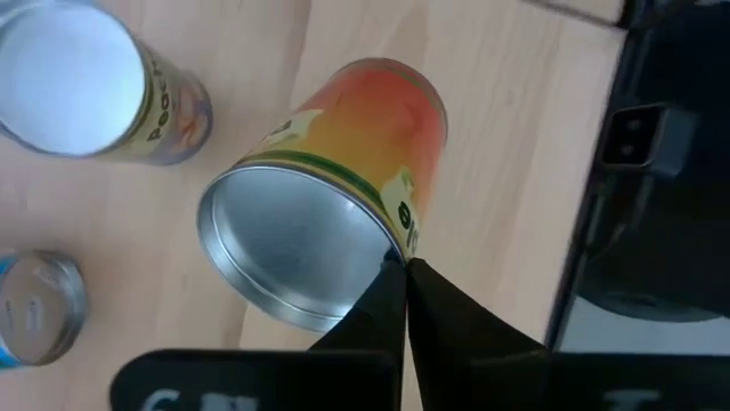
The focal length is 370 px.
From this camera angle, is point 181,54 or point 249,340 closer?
point 249,340

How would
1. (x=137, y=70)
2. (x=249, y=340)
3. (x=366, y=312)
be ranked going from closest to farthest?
(x=366, y=312), (x=137, y=70), (x=249, y=340)

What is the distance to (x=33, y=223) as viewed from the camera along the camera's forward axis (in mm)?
242

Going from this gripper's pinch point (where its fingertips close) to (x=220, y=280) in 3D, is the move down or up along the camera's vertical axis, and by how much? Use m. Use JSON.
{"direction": "down", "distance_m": 0.031}

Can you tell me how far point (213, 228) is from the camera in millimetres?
122

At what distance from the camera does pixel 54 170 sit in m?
0.241

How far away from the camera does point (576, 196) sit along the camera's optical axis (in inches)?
9.56

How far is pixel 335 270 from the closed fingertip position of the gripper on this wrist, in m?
0.027

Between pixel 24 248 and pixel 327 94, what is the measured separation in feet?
0.820

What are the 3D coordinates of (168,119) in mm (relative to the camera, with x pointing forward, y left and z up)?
(184, 100, 45)

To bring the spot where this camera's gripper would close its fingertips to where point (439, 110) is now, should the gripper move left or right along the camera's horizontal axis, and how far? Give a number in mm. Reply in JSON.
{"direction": "right", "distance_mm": 21}

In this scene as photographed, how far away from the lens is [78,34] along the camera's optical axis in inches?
5.95

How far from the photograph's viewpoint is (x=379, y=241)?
0.116 m

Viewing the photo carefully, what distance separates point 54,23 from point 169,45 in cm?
10.0

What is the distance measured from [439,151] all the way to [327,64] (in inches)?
3.89

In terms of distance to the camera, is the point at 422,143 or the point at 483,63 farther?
the point at 483,63

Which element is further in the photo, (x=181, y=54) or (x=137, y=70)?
(x=181, y=54)

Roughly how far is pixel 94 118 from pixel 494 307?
0.789 feet

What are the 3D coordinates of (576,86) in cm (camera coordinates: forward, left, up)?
(23.6, -13.4, 7.9)

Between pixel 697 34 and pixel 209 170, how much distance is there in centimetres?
42.3

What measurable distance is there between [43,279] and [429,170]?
0.249 m

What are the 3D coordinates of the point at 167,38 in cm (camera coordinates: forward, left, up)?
(24.3, 13.4, 11.3)

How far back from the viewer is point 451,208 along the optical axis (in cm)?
23.2

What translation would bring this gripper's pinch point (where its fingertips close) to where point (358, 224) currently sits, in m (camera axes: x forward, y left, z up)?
(0.008, 0.013, 0.014)

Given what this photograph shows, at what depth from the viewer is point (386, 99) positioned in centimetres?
13.5

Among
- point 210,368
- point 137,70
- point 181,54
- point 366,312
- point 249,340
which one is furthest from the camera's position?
point 181,54

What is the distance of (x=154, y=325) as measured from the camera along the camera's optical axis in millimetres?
259
